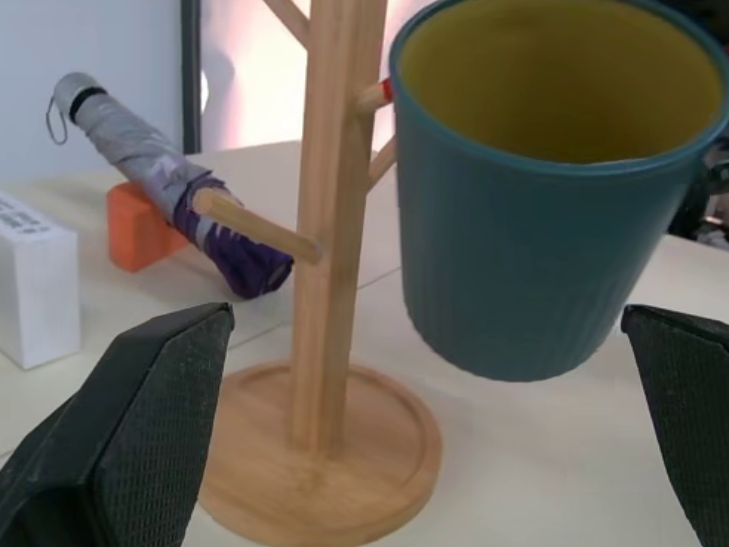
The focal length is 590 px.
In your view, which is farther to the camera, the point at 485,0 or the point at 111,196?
the point at 111,196

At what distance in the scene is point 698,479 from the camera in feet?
0.26

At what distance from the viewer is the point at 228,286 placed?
0.44 meters

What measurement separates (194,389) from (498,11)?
161 mm

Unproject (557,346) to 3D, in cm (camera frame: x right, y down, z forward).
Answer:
(6.5, 2.4, 19.3)

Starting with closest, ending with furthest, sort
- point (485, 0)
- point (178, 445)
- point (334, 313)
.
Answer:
point (178, 445), point (485, 0), point (334, 313)

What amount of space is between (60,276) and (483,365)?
0.840 ft

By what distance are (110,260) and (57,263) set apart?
132 millimetres

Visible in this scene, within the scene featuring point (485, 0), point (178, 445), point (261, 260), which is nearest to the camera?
point (178, 445)

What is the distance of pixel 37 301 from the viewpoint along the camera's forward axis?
1.102 feet

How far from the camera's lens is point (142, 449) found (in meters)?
0.07

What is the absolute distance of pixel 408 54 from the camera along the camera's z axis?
0.584 ft

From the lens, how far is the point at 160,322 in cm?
8.3

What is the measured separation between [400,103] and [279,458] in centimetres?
18.0

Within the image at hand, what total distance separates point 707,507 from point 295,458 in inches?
8.65

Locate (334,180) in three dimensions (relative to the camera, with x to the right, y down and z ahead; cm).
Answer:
(-1.1, -3.5, 22.1)

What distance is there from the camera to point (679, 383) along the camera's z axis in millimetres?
84

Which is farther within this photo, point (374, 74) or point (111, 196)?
point (111, 196)

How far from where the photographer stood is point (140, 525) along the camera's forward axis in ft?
0.21

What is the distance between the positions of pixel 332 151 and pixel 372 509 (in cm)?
15.5

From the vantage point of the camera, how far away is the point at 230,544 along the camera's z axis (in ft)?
0.79

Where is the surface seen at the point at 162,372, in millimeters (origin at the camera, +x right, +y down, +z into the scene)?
(-25, 12, 72)
